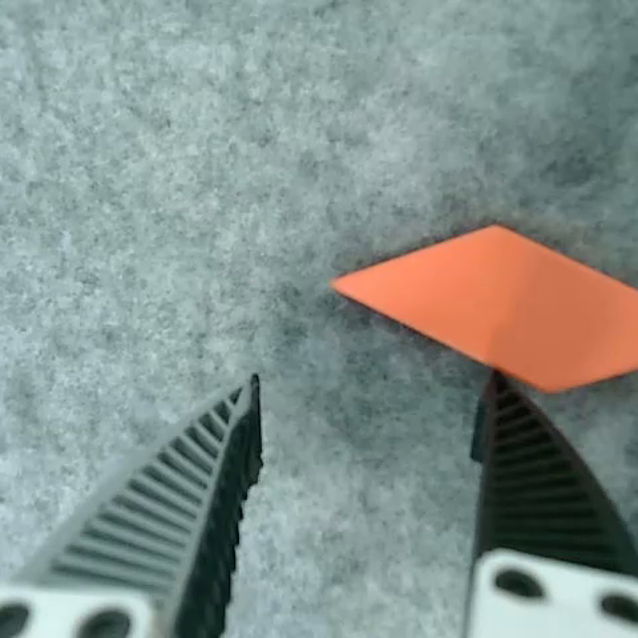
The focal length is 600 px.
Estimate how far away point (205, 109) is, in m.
0.127
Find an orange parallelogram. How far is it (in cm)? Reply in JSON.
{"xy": [500, 298], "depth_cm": 11.8}
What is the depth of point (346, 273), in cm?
12.8
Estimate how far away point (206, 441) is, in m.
0.106
